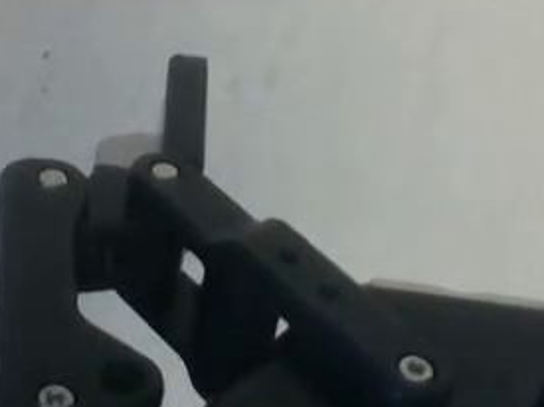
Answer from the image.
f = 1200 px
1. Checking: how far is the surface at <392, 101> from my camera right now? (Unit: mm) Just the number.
499
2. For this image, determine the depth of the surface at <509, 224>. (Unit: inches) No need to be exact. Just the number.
21
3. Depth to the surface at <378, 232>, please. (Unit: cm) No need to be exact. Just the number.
54
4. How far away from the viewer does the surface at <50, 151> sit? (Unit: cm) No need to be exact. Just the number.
50
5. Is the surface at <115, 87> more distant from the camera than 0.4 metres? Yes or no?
yes
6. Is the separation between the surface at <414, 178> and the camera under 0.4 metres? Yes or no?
no
